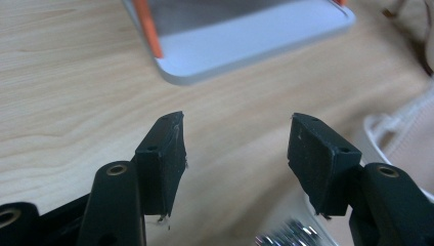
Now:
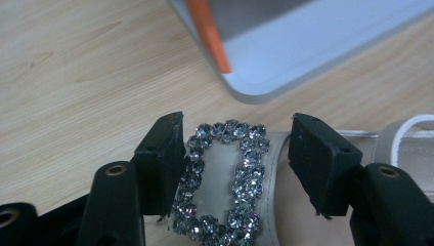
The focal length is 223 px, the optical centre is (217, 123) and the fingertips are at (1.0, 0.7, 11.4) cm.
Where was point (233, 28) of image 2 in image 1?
[172, 27]
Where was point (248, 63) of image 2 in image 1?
[179, 53]
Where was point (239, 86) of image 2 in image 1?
[168, 69]
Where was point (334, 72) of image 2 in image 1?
[245, 69]
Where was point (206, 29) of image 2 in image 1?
[145, 20]
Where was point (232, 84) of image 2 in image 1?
[163, 67]
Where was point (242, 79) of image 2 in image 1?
[172, 64]
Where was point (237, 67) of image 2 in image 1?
[170, 54]
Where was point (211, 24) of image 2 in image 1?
[147, 15]
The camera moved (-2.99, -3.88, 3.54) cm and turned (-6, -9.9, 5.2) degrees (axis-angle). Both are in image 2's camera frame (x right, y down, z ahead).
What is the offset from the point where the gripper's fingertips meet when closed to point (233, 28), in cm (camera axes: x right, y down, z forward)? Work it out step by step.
Same point in image 1: (172, 27)
Lens distortion: small
Corrected for the turn = (172, 27) rotated by (6, 9.9, -5.2) degrees = (200, 4)
Disparity in x = 200 - 233 = -33 px
Pixels from centre = 200 - 217 = -17 px
Depth = (focal length * move right - pixels from centre * move ahead) / disparity = (223 * (-2.99) - (-17) * 3.54) / (-33) = (-666.77 - (-60.18)) / (-33) = -606.59 / (-33) = 18.4 cm
Right of the camera = (x - centre x) * depth / focal length = (233 - 217) * 18.4 / 223 = 1.3 cm
Down from the camera = (y - centre y) * depth / focal length = (28 - 123) * 18.4 / 223 = -7.8 cm
Offset = (right, down, depth) - fingertips = (1.3, -7.8, 18.4) - (1.0, 0.7, 11.4) = (0.3, -8.5, 7.0) cm
Is that point where the fingertips would close? no
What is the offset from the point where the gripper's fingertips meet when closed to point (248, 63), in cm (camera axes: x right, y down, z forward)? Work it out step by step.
Same point in image 1: (179, 53)
Lens distortion: small
Corrected for the turn = (179, 53) rotated by (6, 9.9, -5.2) degrees = (210, 30)
Disparity in x = 210 - 248 = -38 px
Pixels from centre = 210 - 217 = -7 px
Depth = (focal length * move right - pixels from centre * move ahead) / disparity = (223 * (-2.99) - (-7) * 3.54) / (-38) = (-666.77 - (-24.78)) / (-38) = -641.99 / (-38) = 16.9 cm
Right of the camera = (x - centre x) * depth / focal length = (248 - 217) * 16.9 / 223 = 2.3 cm
Down from the camera = (y - centre y) * depth / focal length = (63 - 123) * 16.9 / 223 = -4.5 cm
Offset = (right, down, depth) - fingertips = (2.3, -4.5, 16.9) - (1.0, 0.7, 11.4) = (1.3, -5.2, 5.5) cm
Is that point where the fingertips would close? no
